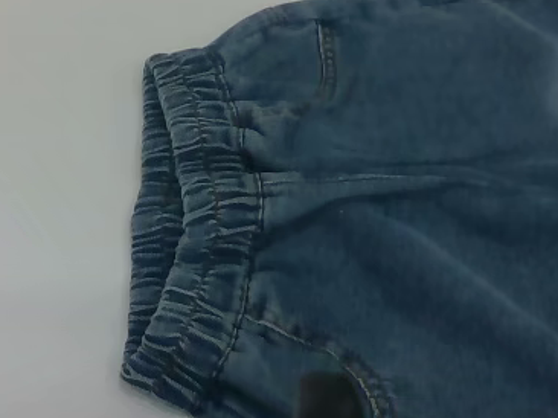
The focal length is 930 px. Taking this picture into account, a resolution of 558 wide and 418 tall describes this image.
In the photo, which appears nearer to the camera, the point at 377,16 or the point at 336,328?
the point at 336,328

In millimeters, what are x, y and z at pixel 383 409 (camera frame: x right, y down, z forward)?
(49, 95, 446)

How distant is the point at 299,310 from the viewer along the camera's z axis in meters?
0.475

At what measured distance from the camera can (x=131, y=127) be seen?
22.43 inches

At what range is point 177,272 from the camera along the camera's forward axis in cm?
47.7

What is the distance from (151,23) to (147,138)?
0.120m

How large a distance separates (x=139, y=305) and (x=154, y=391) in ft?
0.169

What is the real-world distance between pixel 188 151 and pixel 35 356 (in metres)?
0.143

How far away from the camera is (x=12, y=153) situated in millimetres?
550

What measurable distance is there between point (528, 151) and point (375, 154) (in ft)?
0.302

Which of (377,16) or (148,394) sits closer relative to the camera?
(148,394)

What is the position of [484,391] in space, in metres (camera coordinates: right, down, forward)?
(0.099, 0.088, 0.459)

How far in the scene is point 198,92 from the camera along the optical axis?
1.840ft

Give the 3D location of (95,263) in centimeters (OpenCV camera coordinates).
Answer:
(-10.0, 2.9, 50.2)

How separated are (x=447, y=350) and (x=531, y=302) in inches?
2.17

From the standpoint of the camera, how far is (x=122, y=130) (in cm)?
56.7

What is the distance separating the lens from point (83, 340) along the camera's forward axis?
18.53 inches

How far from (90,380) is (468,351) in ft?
0.615

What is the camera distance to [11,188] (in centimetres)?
53.2

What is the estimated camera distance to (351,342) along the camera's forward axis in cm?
46.7
